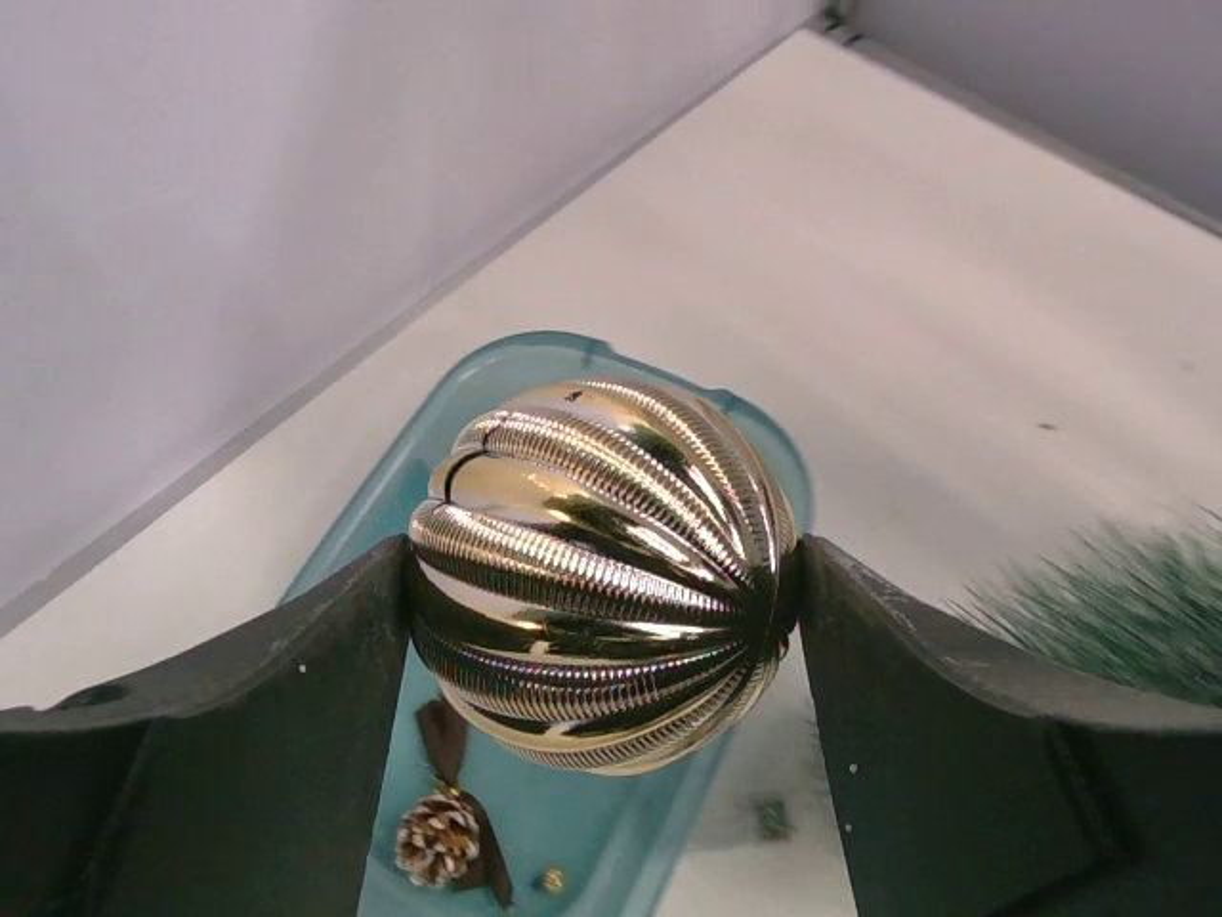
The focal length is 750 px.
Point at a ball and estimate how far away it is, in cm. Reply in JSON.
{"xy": [604, 539], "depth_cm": 12.2}
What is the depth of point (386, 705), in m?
0.124
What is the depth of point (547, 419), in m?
0.132
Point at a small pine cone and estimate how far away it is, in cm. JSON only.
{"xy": [440, 831], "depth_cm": 40.2}
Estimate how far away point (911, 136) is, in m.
0.706
